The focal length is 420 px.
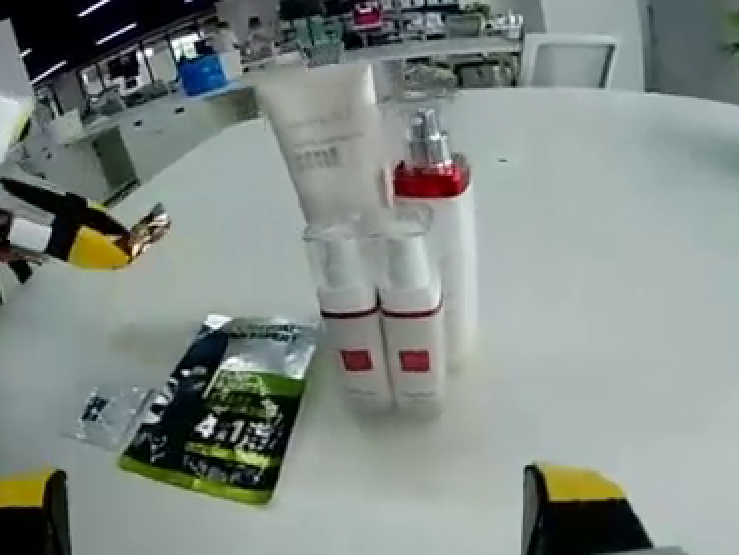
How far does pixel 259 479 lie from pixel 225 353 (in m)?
0.120

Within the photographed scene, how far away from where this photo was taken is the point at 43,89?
157.91 inches

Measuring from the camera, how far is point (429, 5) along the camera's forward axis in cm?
469.4

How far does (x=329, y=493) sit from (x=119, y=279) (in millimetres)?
394

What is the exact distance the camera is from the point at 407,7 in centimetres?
460.0

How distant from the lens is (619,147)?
22.00 inches

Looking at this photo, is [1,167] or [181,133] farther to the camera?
[181,133]

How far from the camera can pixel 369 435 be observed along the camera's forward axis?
23.3 cm

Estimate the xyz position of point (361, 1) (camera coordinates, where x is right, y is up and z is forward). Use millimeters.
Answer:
(49, 3280, 4250)

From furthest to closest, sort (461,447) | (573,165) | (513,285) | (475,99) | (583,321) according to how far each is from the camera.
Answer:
1. (475,99)
2. (573,165)
3. (513,285)
4. (583,321)
5. (461,447)

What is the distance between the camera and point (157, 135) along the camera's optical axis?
257.2 cm

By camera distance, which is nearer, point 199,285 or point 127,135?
point 199,285

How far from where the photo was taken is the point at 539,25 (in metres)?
2.140

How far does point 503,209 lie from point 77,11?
5846mm

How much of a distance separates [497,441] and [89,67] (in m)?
6.263

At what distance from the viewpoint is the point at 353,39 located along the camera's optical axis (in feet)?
14.840

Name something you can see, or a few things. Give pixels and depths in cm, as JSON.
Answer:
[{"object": "bottles", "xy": [411, 325], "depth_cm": 19.5}]

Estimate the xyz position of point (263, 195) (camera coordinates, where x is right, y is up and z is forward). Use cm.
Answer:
(-15.1, 12.0, 58.9)
